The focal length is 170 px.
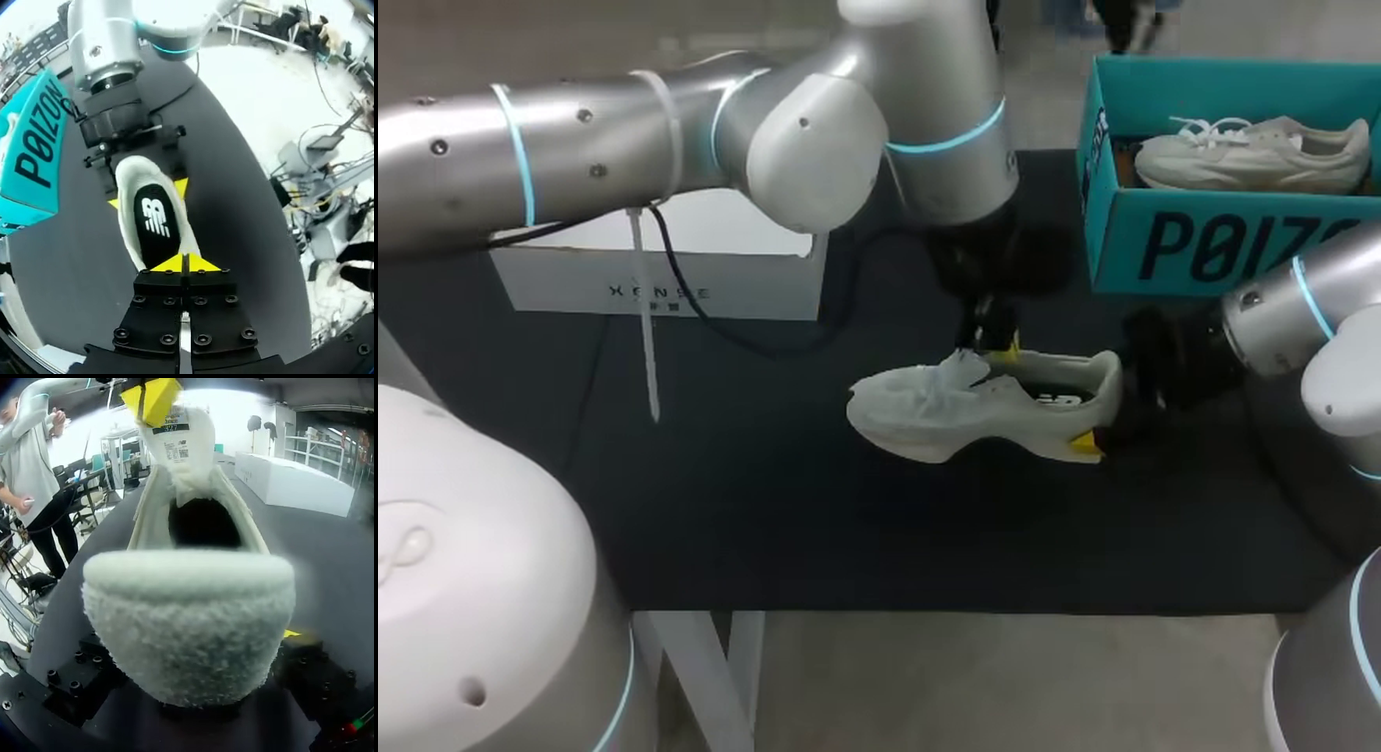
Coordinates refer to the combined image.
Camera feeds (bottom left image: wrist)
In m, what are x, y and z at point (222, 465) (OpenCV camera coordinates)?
(0.197, -0.593, 0.834)

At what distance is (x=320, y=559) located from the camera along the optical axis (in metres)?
0.178

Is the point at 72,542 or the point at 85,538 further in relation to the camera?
the point at 85,538

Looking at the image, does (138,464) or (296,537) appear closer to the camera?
(296,537)

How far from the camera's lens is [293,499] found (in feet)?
0.990

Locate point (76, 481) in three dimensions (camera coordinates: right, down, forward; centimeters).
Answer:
(-129.7, -94.7, 139.7)

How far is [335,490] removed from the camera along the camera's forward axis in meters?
0.257

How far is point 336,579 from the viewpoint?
14.7 centimetres

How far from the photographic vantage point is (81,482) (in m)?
1.401

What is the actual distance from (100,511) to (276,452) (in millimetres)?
4550

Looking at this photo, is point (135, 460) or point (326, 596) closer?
point (326, 596)

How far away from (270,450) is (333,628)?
4975 millimetres

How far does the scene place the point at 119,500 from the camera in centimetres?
177.4

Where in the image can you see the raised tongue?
(181, 448)

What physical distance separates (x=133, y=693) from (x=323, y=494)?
0.500m

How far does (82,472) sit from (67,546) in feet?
3.627

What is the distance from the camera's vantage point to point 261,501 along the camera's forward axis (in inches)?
13.32

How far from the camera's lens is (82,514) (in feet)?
7.172
